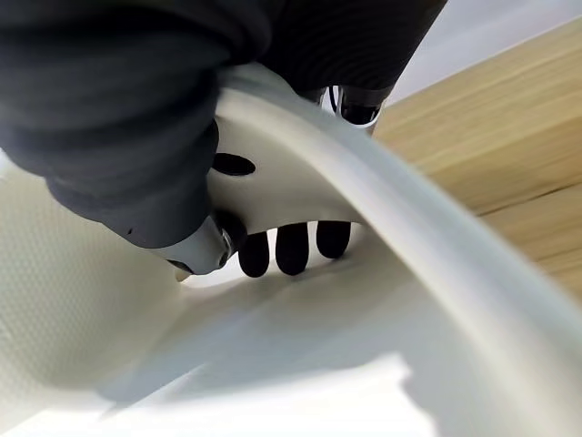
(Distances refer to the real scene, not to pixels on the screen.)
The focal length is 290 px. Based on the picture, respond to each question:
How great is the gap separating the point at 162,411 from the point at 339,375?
0.210 feet

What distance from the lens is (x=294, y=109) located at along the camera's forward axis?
6.5 cm

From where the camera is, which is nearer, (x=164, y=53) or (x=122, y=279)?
(x=164, y=53)

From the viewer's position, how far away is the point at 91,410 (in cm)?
11.2

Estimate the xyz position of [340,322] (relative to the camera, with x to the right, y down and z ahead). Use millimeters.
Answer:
(23, 33, 106)

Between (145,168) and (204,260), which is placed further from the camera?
(204,260)

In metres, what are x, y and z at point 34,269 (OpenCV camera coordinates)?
(-0.092, 0.014, 0.109)

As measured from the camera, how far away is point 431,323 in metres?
0.086

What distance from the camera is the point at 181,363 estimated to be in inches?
4.75

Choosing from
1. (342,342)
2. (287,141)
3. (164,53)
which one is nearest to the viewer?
(164,53)

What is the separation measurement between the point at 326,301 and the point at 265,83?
8.7cm

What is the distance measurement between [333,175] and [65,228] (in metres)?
0.106

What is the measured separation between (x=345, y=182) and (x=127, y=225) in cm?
5.6

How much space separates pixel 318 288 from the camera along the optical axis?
0.439ft

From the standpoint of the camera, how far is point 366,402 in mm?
78

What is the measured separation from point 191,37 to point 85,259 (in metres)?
0.106

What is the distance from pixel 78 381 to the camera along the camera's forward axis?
0.118 m

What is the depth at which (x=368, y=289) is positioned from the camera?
0.117 meters

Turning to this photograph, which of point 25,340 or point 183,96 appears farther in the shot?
point 25,340

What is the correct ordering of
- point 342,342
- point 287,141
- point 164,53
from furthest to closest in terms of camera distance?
point 342,342 → point 287,141 → point 164,53

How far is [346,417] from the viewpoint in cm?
7.8

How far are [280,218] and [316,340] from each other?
0.156 ft

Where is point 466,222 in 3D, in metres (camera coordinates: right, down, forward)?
(0.043, -0.002, 0.066)
